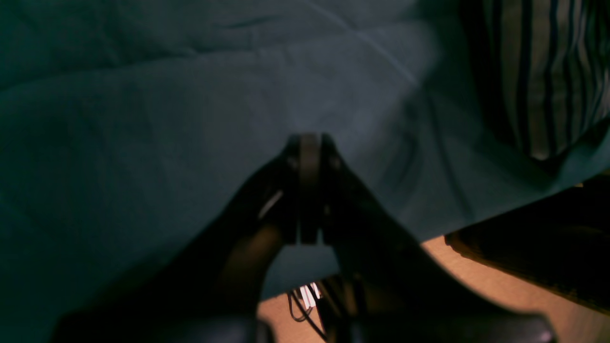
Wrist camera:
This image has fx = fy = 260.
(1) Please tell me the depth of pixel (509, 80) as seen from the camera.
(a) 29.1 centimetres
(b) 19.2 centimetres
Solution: (b) 19.2 centimetres
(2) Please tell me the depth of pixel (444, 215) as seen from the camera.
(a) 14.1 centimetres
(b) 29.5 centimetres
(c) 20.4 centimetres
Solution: (c) 20.4 centimetres
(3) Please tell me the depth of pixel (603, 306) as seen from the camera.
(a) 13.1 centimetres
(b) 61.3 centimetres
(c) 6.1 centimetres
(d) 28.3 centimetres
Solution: (b) 61.3 centimetres
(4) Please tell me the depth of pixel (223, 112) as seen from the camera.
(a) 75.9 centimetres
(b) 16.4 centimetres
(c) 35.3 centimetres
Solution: (b) 16.4 centimetres
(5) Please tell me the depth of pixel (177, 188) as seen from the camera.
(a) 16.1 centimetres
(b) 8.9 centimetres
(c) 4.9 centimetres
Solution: (a) 16.1 centimetres
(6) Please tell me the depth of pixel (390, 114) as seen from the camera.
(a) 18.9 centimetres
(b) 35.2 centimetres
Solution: (a) 18.9 centimetres
